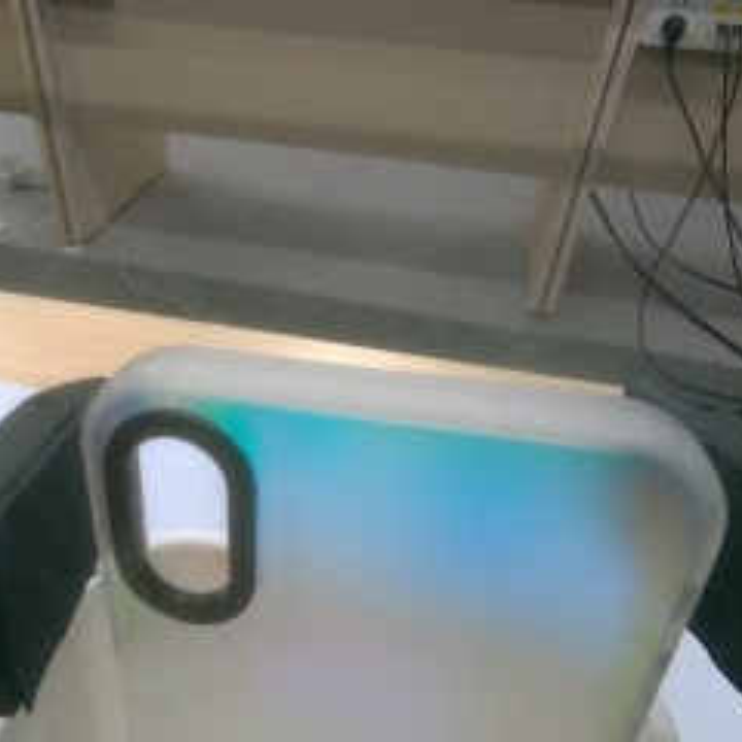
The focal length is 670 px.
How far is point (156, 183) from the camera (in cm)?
203.7
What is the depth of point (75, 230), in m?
1.709
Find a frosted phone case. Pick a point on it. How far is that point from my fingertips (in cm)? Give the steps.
Where the fingertips would meet: pixel (353, 411), depth ≈ 11.2 cm
Frosted phone case: pixel (474, 533), depth ≈ 7.4 cm
Forward = object depth − fingertip depth = 7.4 − 11.2 = -3.8 cm
Right of the fingertips ≈ 1.0 cm
Down from the fingertips ≈ 1.1 cm
Straight-line distance = √(forward² + right² + down²) = √((-3.8)² + 1.0² + 1.1²) = 4.1 cm
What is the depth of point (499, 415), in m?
0.069
